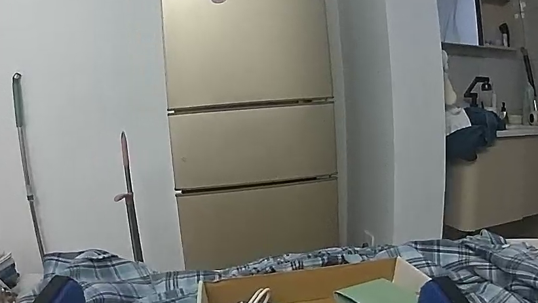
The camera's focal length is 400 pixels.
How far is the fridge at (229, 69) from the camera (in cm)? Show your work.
True size ≈ 51.2 cm
Edges: (166, 73), (329, 63)
Size in the image = √((329 − 166)² + (73 − 63)²) = 163 px
Depth = focal length × true size ÷ size in the image = 400 × 51.2 ÷ 163 = 125.6 cm
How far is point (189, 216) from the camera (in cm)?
124.0
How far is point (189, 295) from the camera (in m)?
0.464
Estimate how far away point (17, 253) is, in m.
1.634
